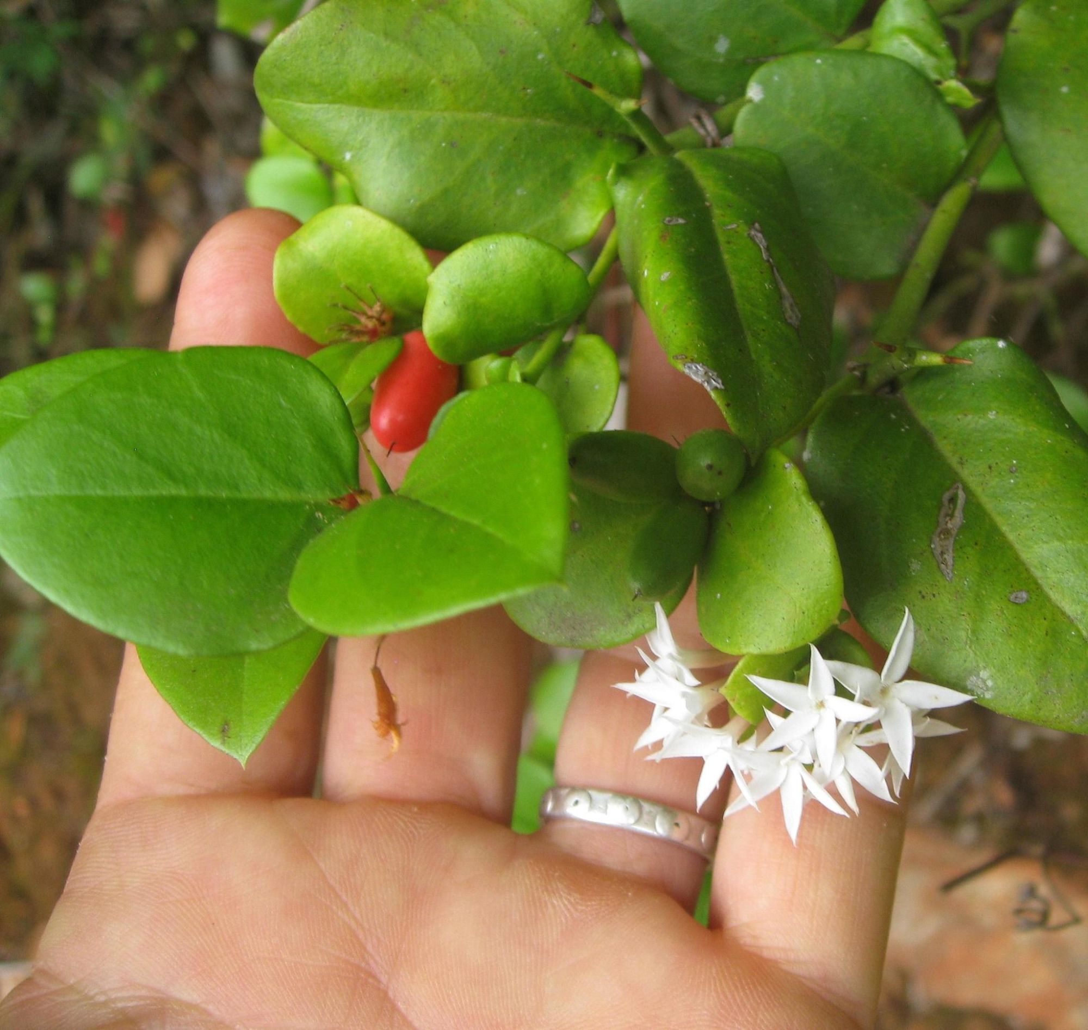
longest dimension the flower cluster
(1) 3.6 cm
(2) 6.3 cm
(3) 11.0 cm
1

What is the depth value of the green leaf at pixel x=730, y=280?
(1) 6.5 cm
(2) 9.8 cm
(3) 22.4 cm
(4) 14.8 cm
4

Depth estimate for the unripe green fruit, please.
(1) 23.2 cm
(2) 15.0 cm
2

